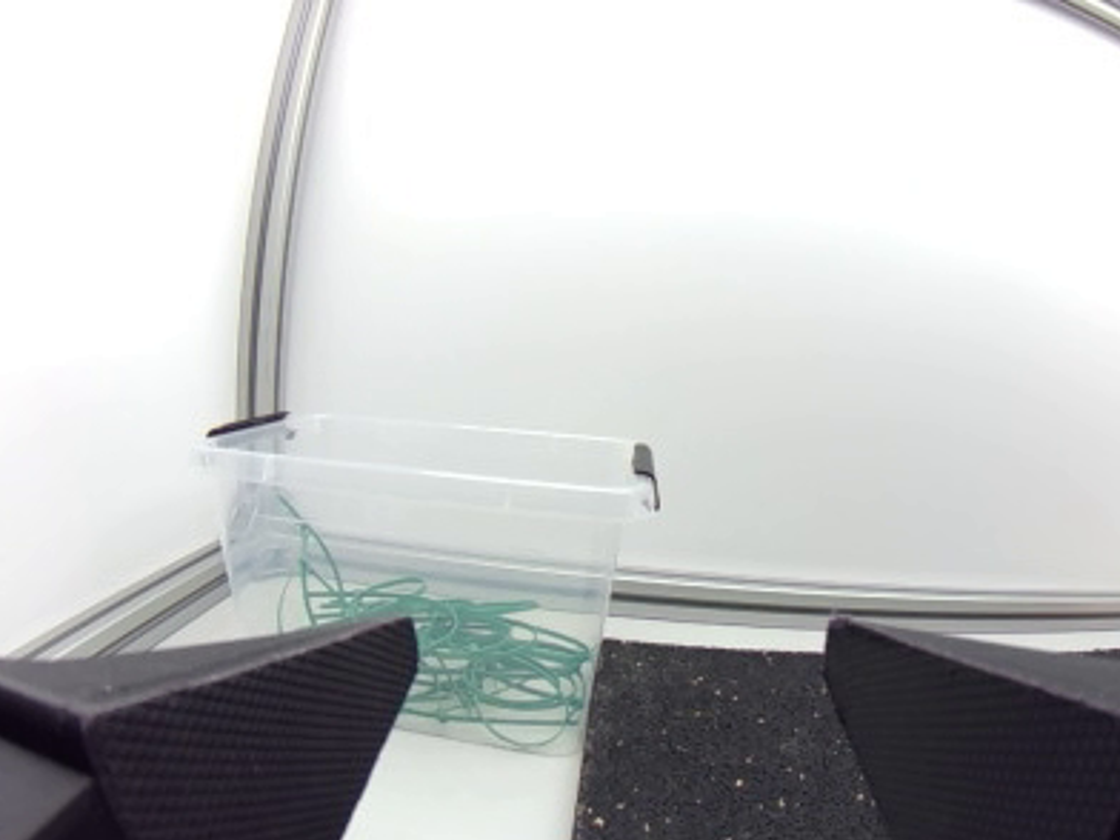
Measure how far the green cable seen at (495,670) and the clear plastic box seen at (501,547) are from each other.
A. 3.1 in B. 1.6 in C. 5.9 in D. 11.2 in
A.
